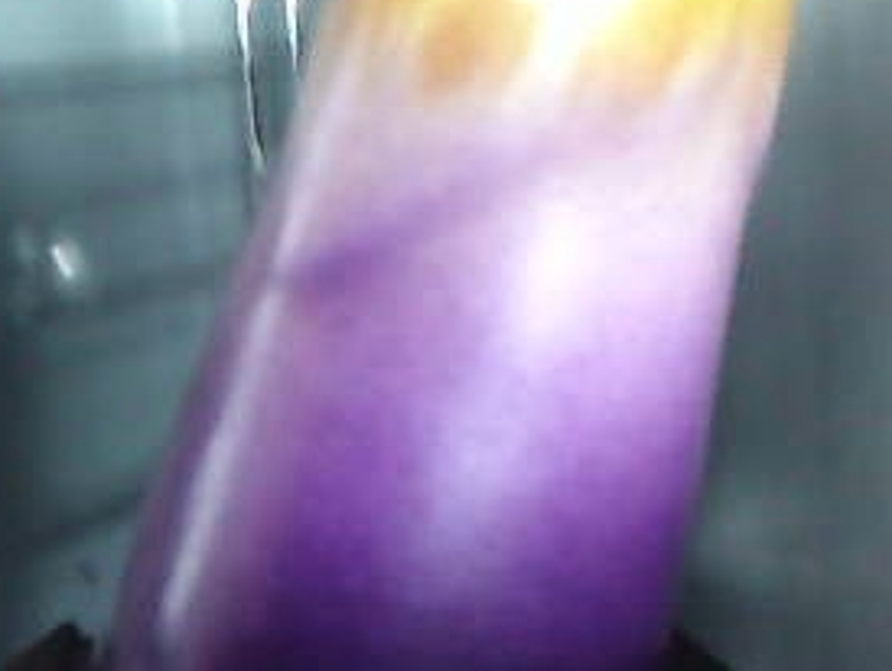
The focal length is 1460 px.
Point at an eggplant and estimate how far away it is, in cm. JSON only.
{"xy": [395, 607], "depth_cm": 8.6}
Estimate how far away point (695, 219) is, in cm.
9.3
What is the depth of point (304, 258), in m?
0.092
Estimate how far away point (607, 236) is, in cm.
9.0
